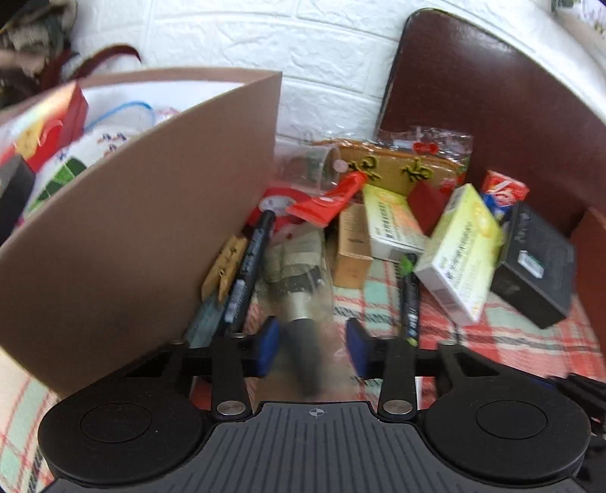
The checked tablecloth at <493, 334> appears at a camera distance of 0.202 metres.
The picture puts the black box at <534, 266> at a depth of 0.207 metres.
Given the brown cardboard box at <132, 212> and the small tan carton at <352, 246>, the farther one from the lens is the small tan carton.
